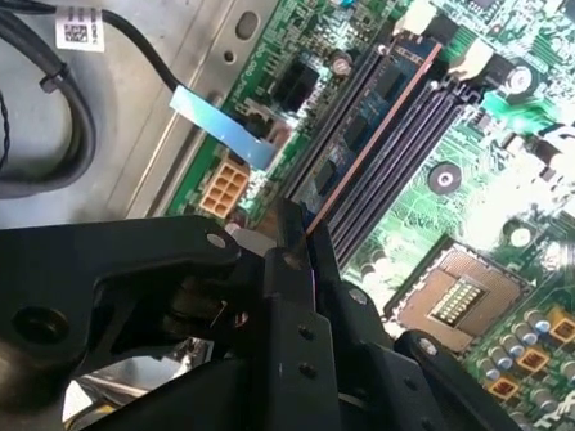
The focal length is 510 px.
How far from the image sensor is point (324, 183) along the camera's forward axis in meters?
0.177

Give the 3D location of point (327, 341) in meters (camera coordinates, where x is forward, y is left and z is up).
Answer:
(0.092, -0.007, -0.023)

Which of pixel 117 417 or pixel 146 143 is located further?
pixel 146 143

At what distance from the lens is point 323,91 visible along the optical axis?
0.546 feet

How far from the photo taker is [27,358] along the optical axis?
62mm

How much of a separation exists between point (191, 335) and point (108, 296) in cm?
2.4

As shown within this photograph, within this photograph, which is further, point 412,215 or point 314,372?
point 412,215

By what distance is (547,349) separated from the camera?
0.705ft

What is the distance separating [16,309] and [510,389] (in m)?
0.211

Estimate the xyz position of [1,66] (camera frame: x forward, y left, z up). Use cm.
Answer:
(17.3, 9.7, 5.1)

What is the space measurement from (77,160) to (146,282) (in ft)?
0.362

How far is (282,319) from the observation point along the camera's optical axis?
0.092 metres

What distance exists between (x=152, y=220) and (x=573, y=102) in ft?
0.479

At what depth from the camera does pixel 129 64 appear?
0.177 meters

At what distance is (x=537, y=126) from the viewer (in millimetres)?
176

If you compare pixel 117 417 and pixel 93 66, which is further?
pixel 93 66

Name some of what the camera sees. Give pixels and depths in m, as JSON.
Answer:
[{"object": "ram", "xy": [376, 107], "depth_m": 0.167}, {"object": "green motherboard", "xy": [533, 134], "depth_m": 0.177}]

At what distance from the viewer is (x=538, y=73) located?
0.169 metres
